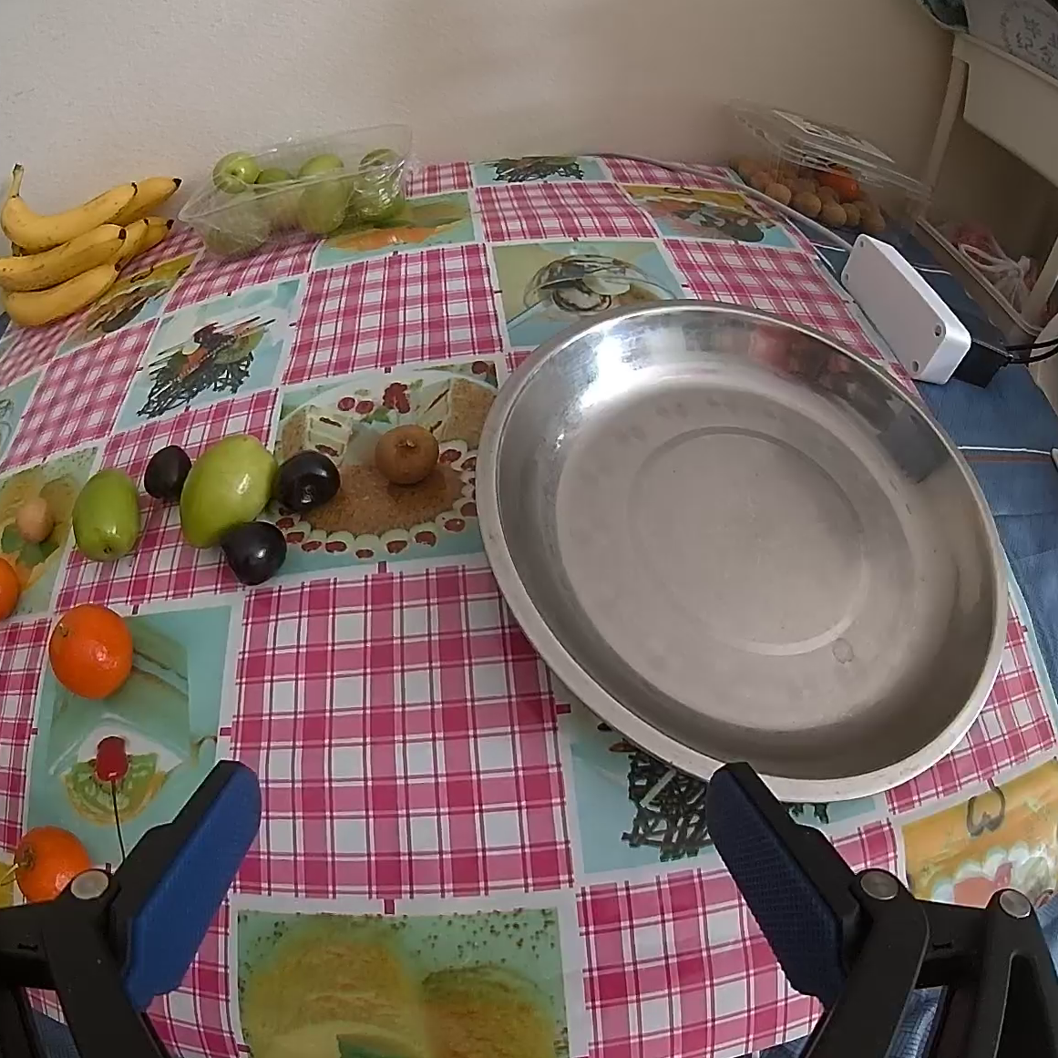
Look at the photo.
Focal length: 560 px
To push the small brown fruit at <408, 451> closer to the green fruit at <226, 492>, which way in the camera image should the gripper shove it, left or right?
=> left
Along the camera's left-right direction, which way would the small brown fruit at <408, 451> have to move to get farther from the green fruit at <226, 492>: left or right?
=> right
